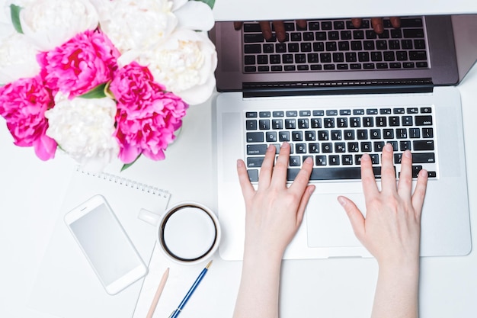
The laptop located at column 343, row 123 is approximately 36.0 centimetres in width.
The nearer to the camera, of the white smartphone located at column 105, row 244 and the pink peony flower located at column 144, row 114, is the pink peony flower.
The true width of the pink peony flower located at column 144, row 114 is 10.8 centimetres.
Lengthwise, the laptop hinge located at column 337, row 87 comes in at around 27.3 centimetres.
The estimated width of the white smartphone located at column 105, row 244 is 6.6 centimetres.
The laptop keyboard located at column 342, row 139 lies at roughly 93.1 centimetres from the camera.
